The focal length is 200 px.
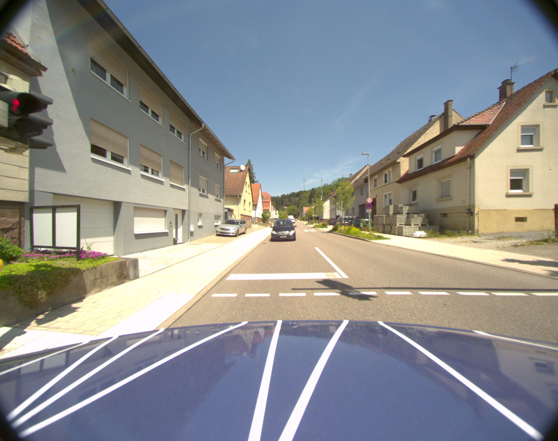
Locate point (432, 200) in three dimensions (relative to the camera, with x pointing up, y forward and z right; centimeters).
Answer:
(178, 1599, 1240)

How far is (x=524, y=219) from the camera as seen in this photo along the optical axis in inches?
474

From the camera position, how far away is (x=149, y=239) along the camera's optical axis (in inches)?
358

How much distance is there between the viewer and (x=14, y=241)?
4565mm

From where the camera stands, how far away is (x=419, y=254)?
8.66 metres

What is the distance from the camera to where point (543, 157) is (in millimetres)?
11832

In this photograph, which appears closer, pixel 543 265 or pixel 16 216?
pixel 16 216

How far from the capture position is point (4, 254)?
3407mm

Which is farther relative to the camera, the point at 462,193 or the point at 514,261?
the point at 462,193

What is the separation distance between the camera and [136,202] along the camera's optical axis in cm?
827

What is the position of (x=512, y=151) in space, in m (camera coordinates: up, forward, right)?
(4.37, 12.00, 14.24)

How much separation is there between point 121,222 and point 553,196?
75.6ft

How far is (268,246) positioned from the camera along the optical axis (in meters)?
12.2

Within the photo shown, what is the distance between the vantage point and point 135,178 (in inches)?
324

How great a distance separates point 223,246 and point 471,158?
52.7 ft

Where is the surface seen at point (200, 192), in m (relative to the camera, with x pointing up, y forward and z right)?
(2.22, 14.60, -5.94)

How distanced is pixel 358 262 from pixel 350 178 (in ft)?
160

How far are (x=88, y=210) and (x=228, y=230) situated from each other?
30.9ft

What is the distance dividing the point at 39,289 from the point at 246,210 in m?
26.4

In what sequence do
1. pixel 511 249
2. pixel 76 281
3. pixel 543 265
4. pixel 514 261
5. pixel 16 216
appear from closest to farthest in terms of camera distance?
pixel 76 281 < pixel 16 216 < pixel 543 265 < pixel 514 261 < pixel 511 249

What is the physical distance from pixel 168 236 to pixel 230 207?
1608 cm

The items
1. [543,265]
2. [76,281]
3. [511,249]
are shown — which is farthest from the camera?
[511,249]

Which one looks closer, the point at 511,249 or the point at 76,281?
the point at 76,281
